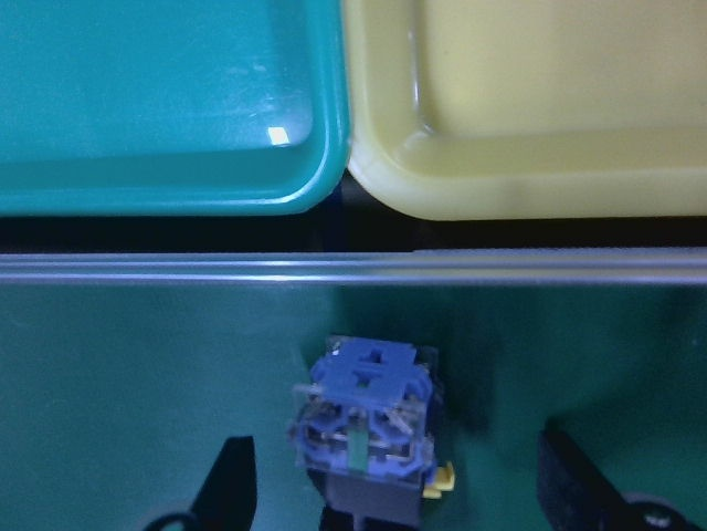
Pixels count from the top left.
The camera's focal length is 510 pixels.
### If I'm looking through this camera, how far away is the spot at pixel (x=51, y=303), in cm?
It's about 17.8 cm away.

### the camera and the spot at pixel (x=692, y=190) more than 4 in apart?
yes

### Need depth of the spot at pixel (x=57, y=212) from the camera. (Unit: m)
The depth is 0.212 m.

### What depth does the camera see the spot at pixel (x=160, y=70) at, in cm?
About 20.6 cm.

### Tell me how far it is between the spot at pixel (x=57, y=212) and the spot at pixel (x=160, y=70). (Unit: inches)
About 2.8 in apart.

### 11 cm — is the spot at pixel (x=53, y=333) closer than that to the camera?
no

